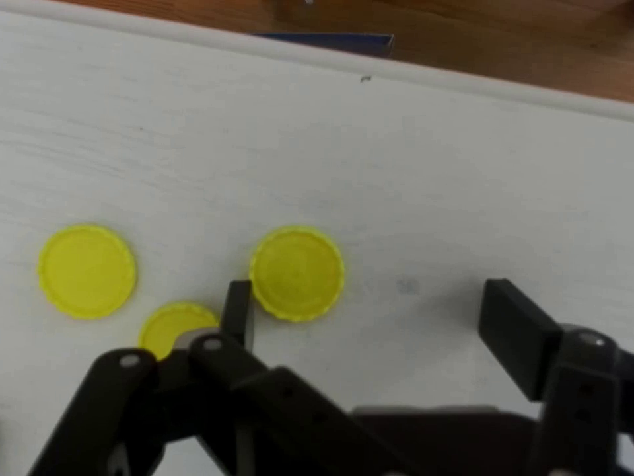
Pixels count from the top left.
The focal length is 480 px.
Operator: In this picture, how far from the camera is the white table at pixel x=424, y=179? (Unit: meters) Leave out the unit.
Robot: 0.163
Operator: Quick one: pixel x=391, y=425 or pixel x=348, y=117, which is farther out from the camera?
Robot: pixel x=348, y=117
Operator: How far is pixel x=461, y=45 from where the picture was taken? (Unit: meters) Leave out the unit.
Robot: 0.806
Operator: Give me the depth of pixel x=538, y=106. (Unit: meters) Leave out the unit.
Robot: 0.161
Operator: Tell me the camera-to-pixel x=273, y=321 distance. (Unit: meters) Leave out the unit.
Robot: 0.168
